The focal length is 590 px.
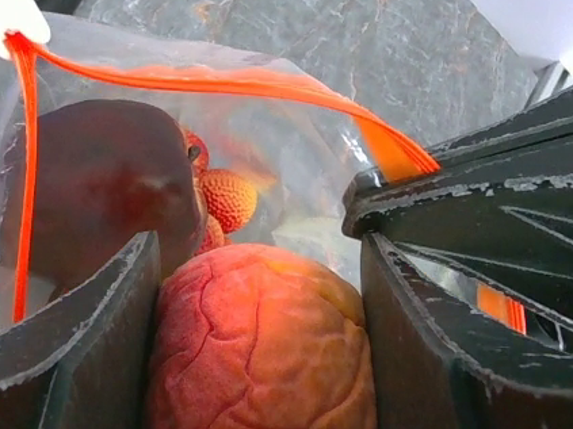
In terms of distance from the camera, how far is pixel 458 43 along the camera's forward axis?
1.790ft

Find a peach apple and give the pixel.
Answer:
(259, 371)

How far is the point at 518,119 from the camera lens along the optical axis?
134 mm

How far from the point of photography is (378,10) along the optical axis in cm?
50.3

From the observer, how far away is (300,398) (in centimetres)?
10.6

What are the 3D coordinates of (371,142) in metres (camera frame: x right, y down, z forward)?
(0.019, -0.017, 0.134)

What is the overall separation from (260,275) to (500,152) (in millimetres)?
62

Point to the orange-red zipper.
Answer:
[232,81]

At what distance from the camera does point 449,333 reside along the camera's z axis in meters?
0.086

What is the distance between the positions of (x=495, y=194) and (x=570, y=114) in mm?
24

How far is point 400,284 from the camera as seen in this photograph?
10.8 cm

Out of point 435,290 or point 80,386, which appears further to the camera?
point 435,290

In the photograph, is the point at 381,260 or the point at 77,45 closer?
the point at 381,260

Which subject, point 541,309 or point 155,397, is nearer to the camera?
point 155,397

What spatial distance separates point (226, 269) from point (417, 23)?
0.461m

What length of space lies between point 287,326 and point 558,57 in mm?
595

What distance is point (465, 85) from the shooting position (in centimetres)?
53.4

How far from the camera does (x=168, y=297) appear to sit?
0.122 meters

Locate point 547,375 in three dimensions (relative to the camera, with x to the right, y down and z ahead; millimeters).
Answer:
(29, 18, 67)
